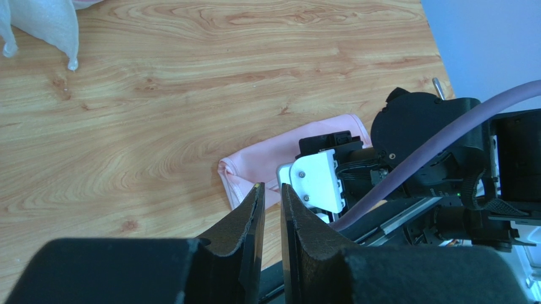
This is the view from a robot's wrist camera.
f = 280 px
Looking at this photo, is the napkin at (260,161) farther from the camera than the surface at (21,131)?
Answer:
Yes.
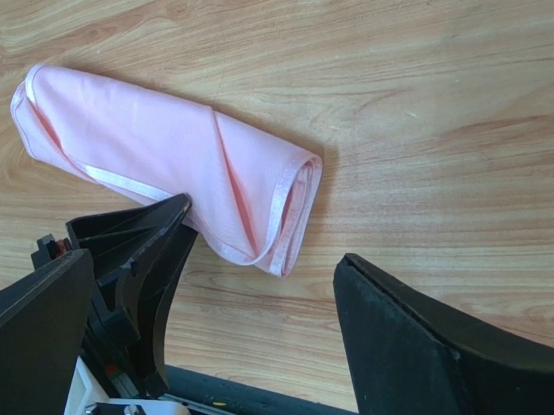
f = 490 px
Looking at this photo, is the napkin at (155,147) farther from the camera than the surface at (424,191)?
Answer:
Yes.
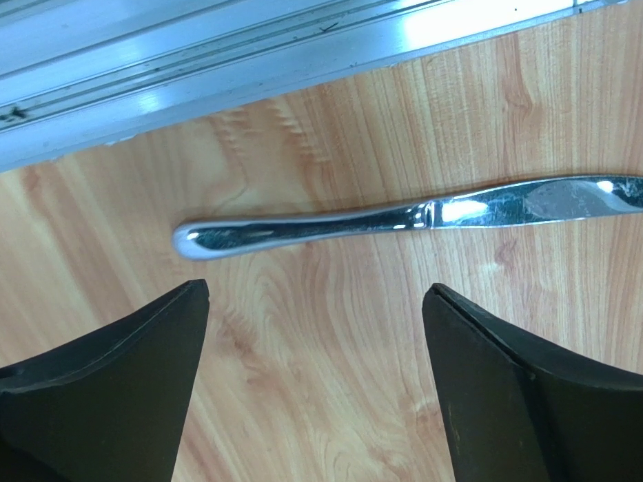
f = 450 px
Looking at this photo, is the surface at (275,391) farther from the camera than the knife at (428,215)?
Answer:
Yes.
